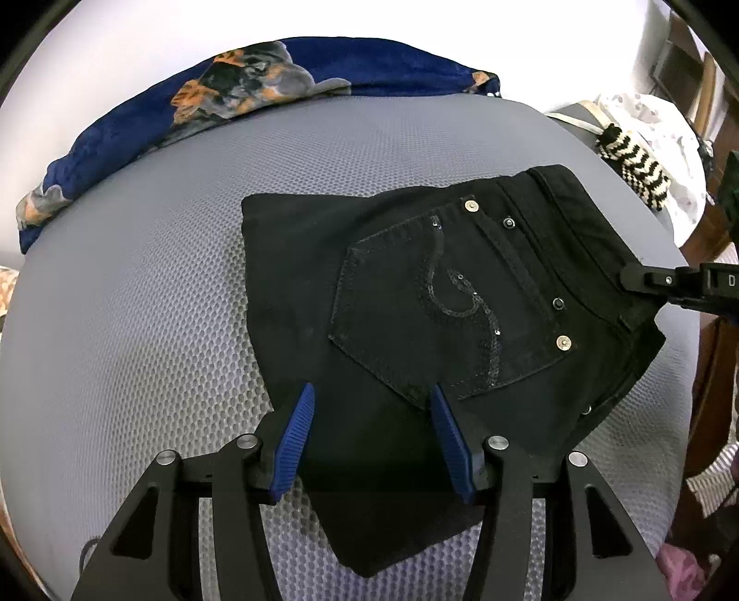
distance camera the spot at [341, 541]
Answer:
about 10.6 cm
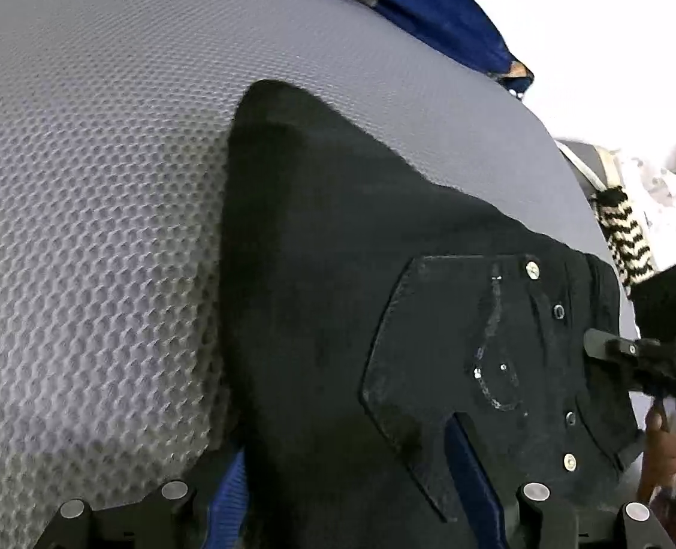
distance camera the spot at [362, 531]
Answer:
about 9.4 cm
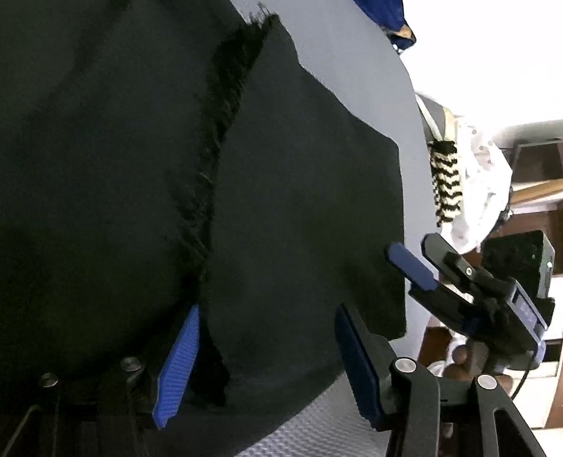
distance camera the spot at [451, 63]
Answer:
about 64.7 cm
